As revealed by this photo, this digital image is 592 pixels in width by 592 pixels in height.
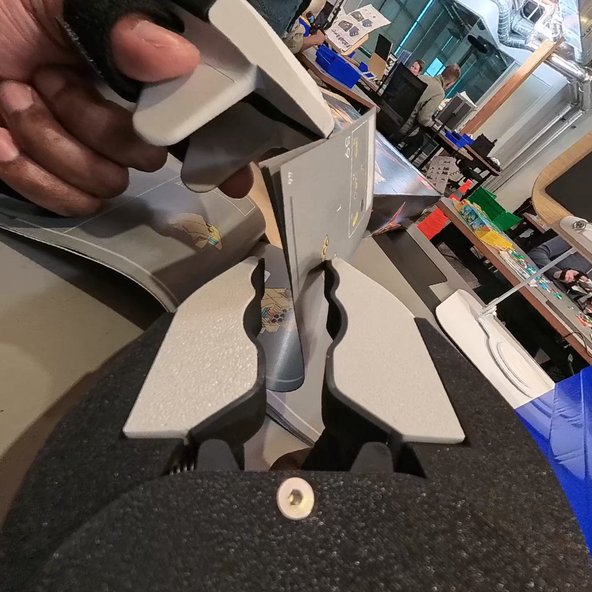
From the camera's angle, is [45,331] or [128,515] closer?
[128,515]

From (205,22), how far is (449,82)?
4769 mm

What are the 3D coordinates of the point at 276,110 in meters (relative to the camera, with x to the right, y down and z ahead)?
(-0.008, -0.077, 0.124)

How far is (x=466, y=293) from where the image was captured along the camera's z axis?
18.99 inches

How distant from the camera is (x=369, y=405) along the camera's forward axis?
70 millimetres

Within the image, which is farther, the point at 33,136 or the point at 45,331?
the point at 45,331

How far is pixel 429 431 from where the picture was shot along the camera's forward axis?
0.066m

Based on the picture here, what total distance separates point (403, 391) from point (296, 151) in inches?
3.19

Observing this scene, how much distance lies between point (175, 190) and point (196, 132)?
0.234 feet

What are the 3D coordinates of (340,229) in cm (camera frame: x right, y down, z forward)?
(2.2, -3.3, 15.1)

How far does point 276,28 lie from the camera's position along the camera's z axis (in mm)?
1305

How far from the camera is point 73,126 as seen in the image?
0.128m

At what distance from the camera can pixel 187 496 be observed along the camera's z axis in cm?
5.1

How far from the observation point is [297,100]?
10.7 centimetres

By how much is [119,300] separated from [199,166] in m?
0.088

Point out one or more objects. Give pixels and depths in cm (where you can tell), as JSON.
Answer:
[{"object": "grey building-instruction booklet", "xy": [134, 228], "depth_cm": 16.7}, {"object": "raised pages", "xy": [326, 200], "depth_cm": 12.8}, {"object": "dark box", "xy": [402, 176]}]

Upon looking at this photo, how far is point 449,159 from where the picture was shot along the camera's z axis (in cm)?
375.8

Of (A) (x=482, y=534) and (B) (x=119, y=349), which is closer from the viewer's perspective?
(A) (x=482, y=534)
